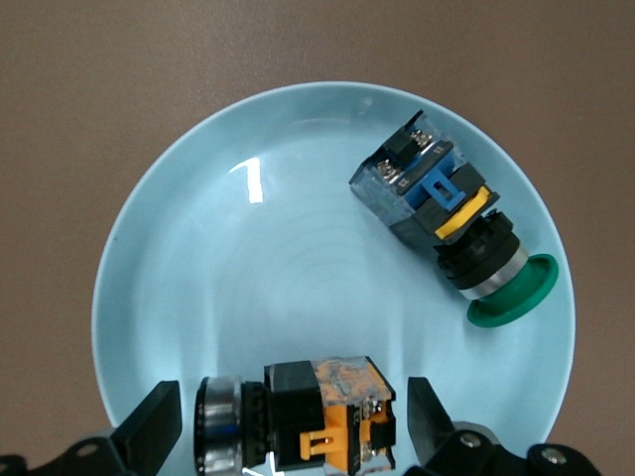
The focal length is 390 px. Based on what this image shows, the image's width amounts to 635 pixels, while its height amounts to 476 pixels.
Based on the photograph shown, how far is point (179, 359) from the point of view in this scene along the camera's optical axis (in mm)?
159

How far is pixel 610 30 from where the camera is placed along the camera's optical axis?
17.1 centimetres

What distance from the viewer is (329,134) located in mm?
161

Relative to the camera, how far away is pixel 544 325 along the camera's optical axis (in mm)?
155

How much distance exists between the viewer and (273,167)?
16.2 centimetres

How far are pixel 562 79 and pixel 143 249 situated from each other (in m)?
0.195

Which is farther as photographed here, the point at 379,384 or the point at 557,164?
the point at 557,164

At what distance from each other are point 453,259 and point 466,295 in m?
0.016

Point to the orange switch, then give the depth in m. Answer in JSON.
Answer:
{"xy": [317, 417], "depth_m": 0.127}

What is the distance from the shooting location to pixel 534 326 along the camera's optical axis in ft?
0.516

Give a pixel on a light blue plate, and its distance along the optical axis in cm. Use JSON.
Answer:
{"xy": [249, 279], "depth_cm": 16.2}

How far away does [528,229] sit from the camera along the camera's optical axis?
151mm

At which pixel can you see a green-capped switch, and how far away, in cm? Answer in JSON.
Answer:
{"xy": [446, 228], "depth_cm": 12.9}

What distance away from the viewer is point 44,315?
16.0 centimetres

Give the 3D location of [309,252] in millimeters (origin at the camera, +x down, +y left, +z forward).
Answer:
(4, 5, 163)

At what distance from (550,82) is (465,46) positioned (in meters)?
0.041

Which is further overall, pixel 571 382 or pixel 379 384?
pixel 571 382

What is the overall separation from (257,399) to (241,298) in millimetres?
44

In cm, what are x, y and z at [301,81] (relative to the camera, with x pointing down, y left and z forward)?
(-7.0, 0.8, 16.6)
